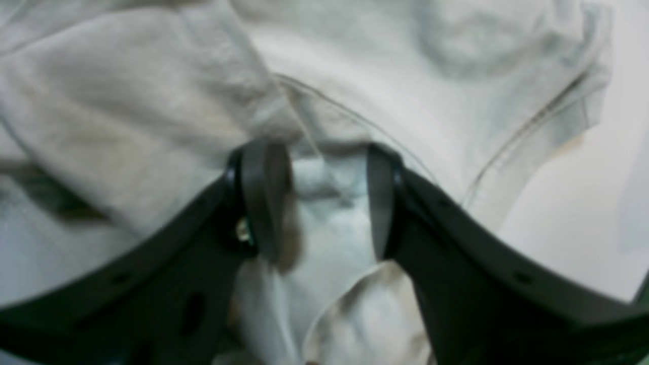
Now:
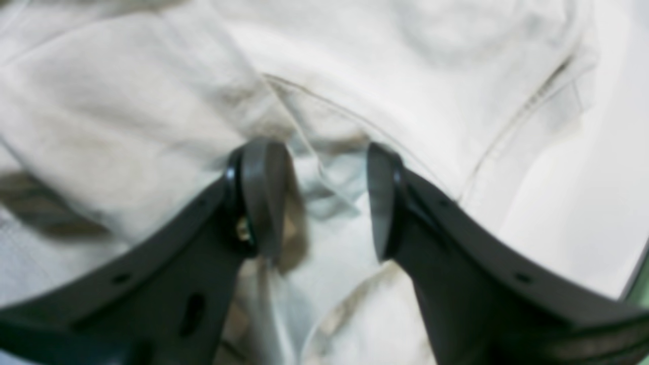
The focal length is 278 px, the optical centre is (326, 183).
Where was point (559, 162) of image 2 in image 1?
[615, 153]
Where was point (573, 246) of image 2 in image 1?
[619, 228]
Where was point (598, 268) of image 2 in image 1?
[637, 248]
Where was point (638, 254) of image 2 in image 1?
out of view
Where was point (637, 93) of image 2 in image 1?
out of view
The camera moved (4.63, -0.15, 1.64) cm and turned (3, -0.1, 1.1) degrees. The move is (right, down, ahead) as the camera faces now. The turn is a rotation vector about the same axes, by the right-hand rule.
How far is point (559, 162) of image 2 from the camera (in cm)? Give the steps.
Match in image 1: (615, 153)
Lens distortion: small
With the camera's turn undone = (615, 153) rotated by (-3, 0.1, -1.1) degrees = (614, 162)
Disparity in x = 614 - 559 = 55 px
Pixels from centre = 614 - 326 = 288 px
Depth = (focal length * move right - pixels from centre * move ahead) / disparity = (278 * 4.63 - 288 * 1.64) / 55 = (1287.14 - 472.32) / 55 = 814.82 / 55 = 14.8 cm
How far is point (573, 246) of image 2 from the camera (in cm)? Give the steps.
Match in image 1: (619, 228)
Lens distortion: small
With the camera's turn undone = (619, 228) rotated by (-3, 0.1, -1.1) degrees = (624, 237)
Disparity in x = 624 - 573 = 51 px
Pixels from centre = 624 - 326 = 298 px
Depth = (focal length * move right - pixels from centre * move ahead) / disparity = (278 * 4.63 - 298 * 1.64) / 51 = (1287.14 - 488.72) / 51 = 798.42 / 51 = 15.7 cm
